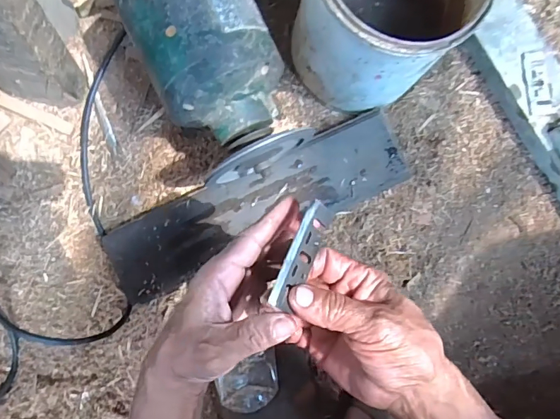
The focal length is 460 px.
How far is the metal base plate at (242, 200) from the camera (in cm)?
56.3
